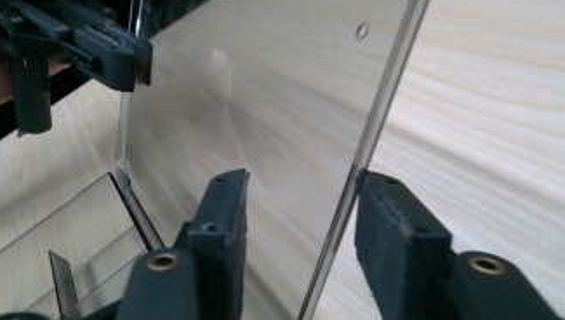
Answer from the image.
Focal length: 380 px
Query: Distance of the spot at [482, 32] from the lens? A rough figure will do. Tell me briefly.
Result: Roughly 278 mm.
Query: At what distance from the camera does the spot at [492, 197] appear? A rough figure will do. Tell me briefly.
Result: Roughly 184 mm.
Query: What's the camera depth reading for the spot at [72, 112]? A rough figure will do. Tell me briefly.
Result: It's about 450 mm away.
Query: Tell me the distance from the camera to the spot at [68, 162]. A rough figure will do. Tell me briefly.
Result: The depth is 363 mm.
